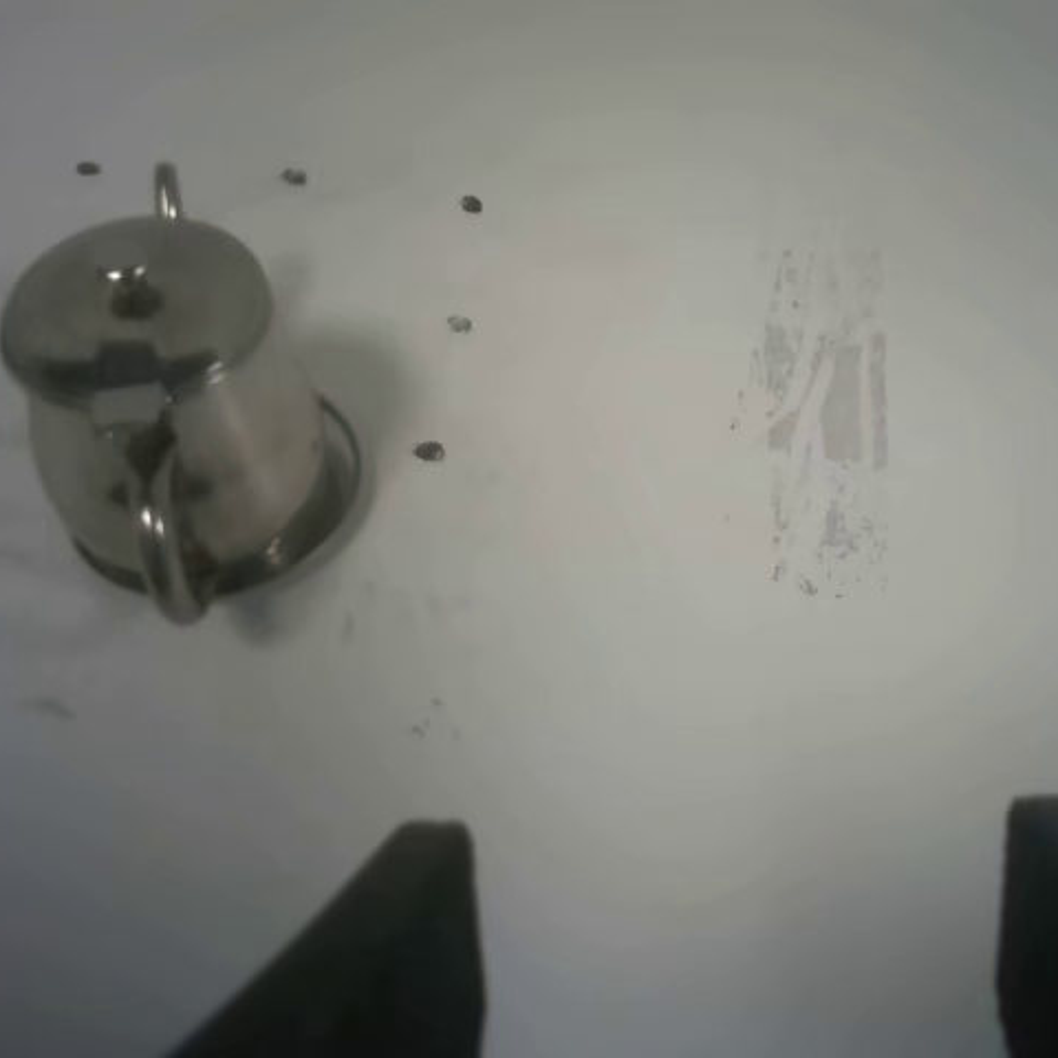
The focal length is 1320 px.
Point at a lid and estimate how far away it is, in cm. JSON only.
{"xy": [144, 298], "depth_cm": 37.0}
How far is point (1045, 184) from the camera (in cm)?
55.9
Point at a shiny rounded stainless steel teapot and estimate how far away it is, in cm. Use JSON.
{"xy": [195, 461], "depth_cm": 37.6}
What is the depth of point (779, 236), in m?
0.54
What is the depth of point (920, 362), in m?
0.50
